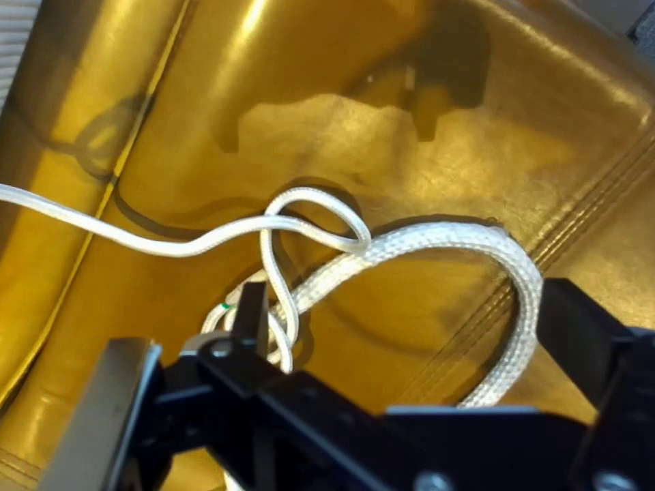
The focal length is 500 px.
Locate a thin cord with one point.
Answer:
[173, 249]

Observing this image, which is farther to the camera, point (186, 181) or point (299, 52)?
point (186, 181)

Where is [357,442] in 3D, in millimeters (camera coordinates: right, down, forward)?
(5, 31, 79)

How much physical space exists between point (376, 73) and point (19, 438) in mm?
311

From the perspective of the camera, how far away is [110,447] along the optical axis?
0.082 m

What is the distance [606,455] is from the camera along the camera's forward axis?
7.6cm

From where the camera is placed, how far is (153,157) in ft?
0.865

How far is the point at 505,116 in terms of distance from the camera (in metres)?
0.244

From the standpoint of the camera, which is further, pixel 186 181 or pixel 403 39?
pixel 186 181

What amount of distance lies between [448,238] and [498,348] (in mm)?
75

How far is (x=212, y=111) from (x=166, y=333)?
0.138 meters

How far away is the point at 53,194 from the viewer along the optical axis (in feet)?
0.901

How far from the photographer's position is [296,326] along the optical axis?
28.5cm

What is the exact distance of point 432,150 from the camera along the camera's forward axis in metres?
0.252

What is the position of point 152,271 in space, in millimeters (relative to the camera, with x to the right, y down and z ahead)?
(-102, 15, 290)

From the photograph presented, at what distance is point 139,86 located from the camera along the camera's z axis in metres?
0.249

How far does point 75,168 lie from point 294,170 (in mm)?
120
